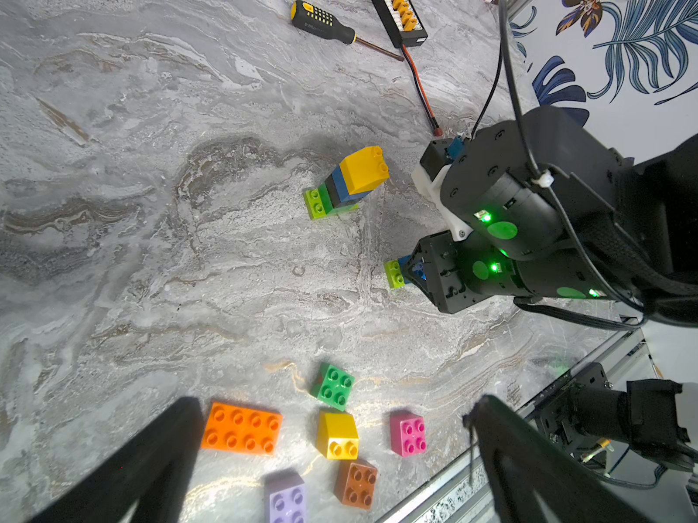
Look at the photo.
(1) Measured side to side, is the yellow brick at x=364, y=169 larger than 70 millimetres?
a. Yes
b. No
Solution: b
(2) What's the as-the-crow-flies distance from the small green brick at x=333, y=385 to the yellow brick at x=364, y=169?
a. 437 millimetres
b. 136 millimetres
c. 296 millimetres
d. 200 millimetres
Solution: d
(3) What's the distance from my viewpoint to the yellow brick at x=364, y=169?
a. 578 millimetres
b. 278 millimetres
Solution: b
